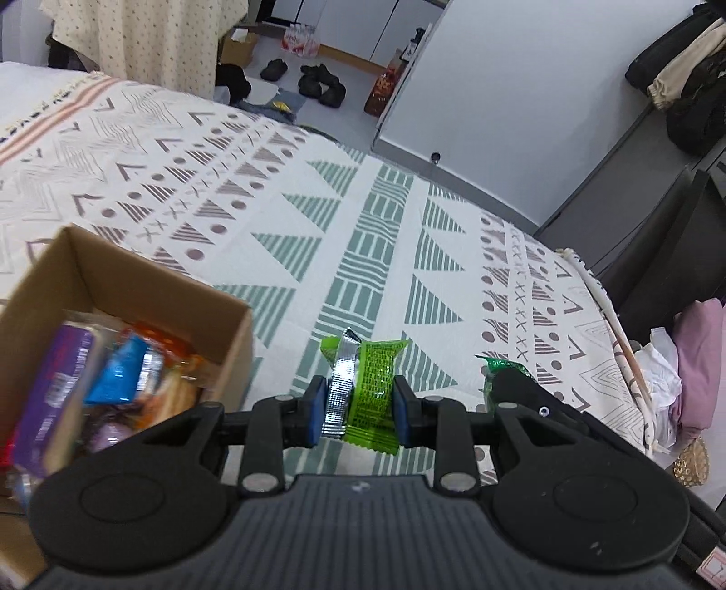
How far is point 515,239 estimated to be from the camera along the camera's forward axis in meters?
0.499

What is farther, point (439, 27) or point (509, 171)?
point (509, 171)

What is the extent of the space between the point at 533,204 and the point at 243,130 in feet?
4.577

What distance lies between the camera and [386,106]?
4.696ft

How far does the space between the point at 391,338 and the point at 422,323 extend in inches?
1.78

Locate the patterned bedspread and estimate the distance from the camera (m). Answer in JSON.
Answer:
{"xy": [281, 213], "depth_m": 0.366}

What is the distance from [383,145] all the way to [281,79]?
779mm

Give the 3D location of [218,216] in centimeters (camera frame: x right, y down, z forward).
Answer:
(-15.0, -9.2, 33.1)

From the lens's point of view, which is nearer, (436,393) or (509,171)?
(436,393)

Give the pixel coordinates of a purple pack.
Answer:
(54, 376)

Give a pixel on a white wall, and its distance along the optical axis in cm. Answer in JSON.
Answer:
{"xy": [522, 104], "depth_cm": 105.5}

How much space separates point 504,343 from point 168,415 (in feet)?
1.149

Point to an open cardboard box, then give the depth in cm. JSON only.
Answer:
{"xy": [136, 281], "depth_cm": 17.7}

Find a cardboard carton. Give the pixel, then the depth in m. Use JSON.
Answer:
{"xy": [238, 47], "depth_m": 1.346}

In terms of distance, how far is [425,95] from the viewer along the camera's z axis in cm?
114.9

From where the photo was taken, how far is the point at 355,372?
0.141m

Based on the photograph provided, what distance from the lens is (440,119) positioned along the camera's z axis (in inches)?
47.78

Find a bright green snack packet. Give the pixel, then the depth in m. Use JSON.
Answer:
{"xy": [375, 390], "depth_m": 0.135}

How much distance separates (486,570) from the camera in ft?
0.119

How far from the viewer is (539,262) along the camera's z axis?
0.494 meters

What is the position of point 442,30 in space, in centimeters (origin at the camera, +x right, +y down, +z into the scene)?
(30.5, -99.6, 91.0)

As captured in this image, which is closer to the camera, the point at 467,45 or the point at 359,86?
the point at 467,45

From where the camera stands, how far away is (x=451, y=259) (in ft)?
1.371
